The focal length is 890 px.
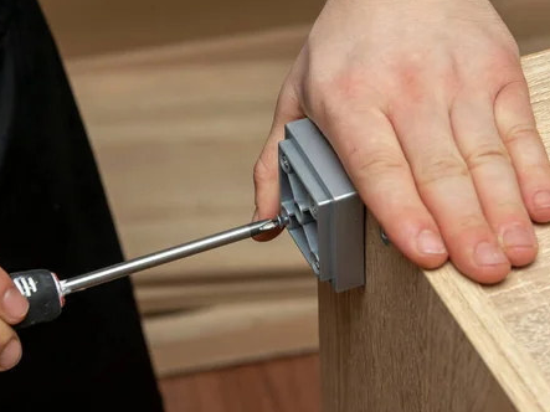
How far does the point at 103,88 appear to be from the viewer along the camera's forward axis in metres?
0.97

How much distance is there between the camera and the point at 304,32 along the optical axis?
977 millimetres

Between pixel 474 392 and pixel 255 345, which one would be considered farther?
pixel 255 345

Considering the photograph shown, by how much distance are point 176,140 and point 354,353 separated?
616 millimetres

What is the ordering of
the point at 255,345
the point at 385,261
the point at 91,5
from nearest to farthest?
the point at 385,261 < the point at 91,5 < the point at 255,345

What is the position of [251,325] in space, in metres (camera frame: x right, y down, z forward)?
(-0.03, 0.14, 1.07)

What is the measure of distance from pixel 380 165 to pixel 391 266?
1.6 inches

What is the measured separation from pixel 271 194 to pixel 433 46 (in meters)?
0.11

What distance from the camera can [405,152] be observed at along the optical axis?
364mm

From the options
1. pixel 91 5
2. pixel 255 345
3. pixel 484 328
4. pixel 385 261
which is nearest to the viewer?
pixel 484 328

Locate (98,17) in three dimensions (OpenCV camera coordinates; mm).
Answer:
(-188, -200, 940)

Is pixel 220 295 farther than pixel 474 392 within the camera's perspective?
Yes

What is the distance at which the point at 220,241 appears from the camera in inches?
15.4

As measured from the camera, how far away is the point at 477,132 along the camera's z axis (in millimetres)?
365

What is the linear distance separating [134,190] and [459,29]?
2.15ft

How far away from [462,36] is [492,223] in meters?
0.11

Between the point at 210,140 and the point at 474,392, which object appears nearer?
the point at 474,392

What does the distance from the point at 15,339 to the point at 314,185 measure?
7.6 inches

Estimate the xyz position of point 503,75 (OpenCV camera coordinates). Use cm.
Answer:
(10, -6, 39)

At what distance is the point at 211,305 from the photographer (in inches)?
41.5

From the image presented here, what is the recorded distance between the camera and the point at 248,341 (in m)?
1.09

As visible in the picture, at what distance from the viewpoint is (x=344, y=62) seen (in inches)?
16.1

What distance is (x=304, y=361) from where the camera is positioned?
1.11 m
